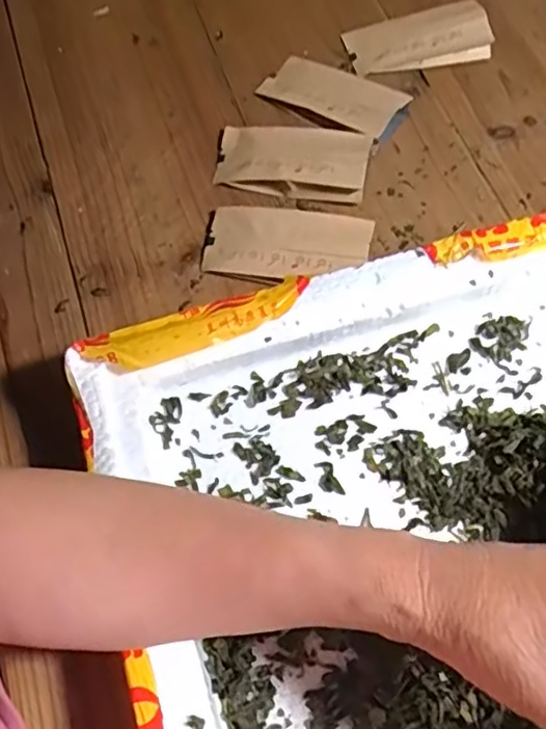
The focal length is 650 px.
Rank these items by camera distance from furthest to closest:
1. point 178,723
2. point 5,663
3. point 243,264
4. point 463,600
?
point 243,264, point 5,663, point 178,723, point 463,600

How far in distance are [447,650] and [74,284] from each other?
0.321m

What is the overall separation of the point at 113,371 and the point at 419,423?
17.4cm

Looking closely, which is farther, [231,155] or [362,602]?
[231,155]

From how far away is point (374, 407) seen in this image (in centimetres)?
37.3

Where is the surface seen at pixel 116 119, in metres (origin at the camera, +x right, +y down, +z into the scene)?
(-0.123, -0.191, 0.516)

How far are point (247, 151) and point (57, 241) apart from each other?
150 mm

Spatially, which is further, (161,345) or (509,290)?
(509,290)

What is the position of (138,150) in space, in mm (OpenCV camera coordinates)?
(-101, -161, 495)

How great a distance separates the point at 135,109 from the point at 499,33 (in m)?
0.302

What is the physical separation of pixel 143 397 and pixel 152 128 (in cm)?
25.0

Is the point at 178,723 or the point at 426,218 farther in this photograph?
the point at 426,218

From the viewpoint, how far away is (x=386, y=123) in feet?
1.555

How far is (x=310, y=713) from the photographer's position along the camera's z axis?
303 mm

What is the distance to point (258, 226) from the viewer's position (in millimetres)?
437

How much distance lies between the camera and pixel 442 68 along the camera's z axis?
526 millimetres

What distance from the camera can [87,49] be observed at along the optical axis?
0.543 metres

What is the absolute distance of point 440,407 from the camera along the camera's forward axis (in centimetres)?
37.4

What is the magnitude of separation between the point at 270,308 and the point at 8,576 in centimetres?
19.1

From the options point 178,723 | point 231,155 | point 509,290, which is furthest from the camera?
point 231,155

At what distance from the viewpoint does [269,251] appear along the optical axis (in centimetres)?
42.9

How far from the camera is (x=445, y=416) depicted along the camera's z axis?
1.218 feet

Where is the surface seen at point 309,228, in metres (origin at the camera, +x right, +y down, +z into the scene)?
(0.024, -0.089, 0.431)
